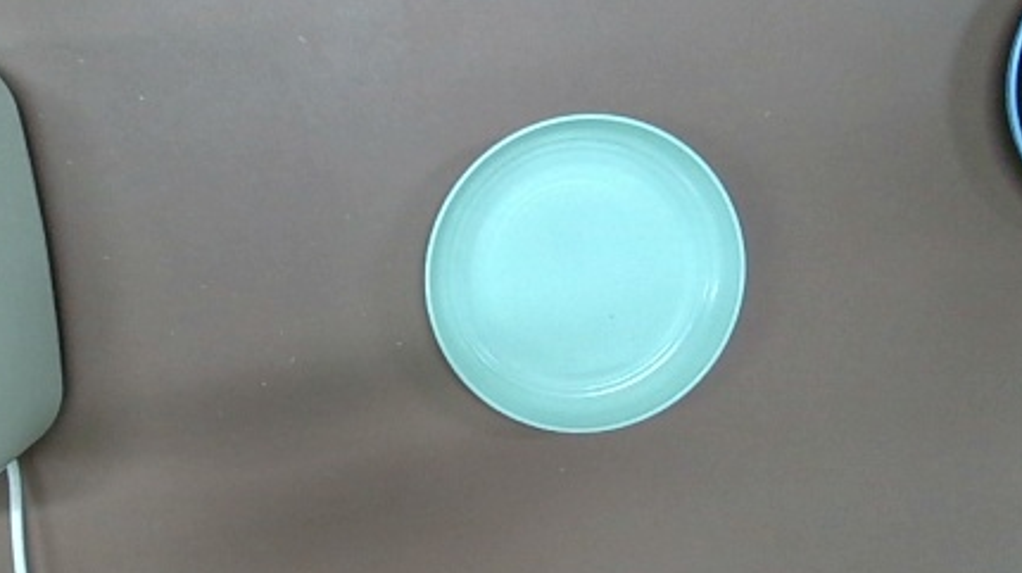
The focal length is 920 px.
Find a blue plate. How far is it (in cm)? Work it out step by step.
Position in the image: (585, 262)
Endpoints: (426, 273), (745, 273)
Size in pixels = 745 - 426 = 319 px
Physical size: about 19.9 cm
Distance from the camera = focal length * physical size / size in pixels = 920 * 19.9 / 319 = 57.4 cm
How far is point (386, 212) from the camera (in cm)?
58.3
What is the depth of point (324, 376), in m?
0.601
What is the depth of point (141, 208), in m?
0.579
